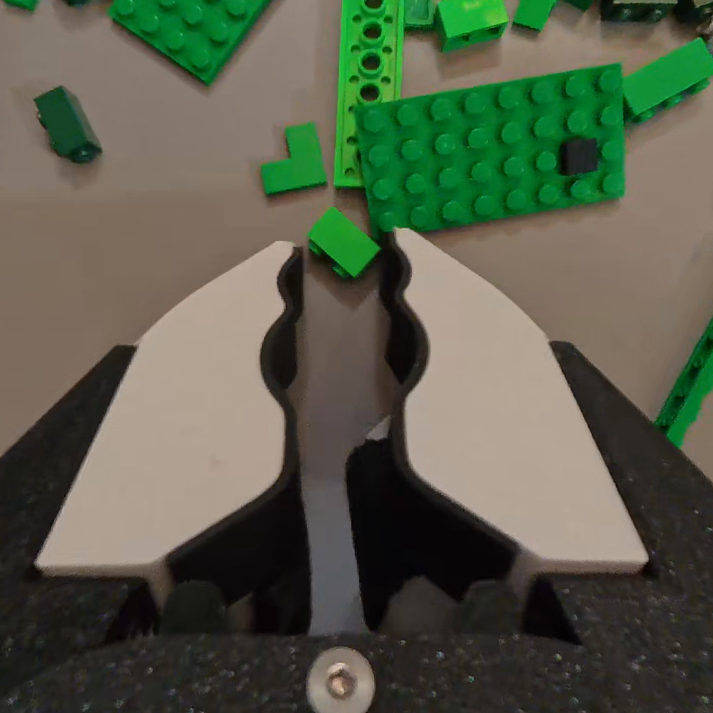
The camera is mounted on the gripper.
From the look of it, the spot at pixel <693, 0> is 133 millimeters from the camera.
From the look of it, the small green brick near <342, 241> is 137 millimeters from the camera.
From the look of it, the studded green plate near <488, 148> is 138 millimeters from the camera.
From the look of it, the spot at pixel <254, 513> is 71 millimeters from the camera.
From the look of it, the spot at pixel <213, 253> is 145 millimeters from the camera.
From the look of it, the spot at pixel <176, 173> is 144 millimeters from the camera.
Between the small green brick near <342, 241> and the studded green plate near <488, 148>, the distance is 43 millimeters.
